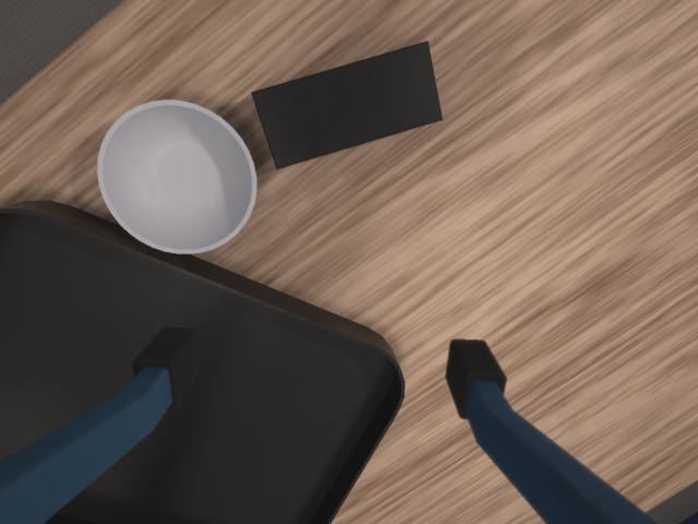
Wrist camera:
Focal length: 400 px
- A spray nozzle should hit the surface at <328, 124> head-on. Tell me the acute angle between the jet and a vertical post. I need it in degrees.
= 0
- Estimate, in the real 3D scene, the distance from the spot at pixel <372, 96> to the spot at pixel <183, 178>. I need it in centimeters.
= 13.6
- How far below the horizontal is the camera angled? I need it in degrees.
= 71
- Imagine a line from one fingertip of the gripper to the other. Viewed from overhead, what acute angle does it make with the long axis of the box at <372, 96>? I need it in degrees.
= 18
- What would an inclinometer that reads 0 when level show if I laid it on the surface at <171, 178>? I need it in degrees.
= 0
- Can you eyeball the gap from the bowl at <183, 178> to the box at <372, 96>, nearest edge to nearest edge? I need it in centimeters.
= 1.2
